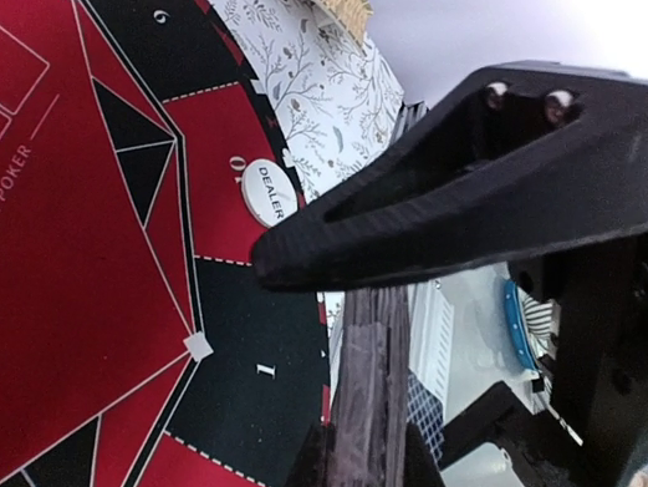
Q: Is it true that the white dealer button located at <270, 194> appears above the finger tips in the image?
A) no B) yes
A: B
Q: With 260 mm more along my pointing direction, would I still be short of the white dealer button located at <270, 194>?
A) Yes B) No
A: B
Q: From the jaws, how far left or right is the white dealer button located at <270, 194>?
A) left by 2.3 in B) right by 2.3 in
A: A
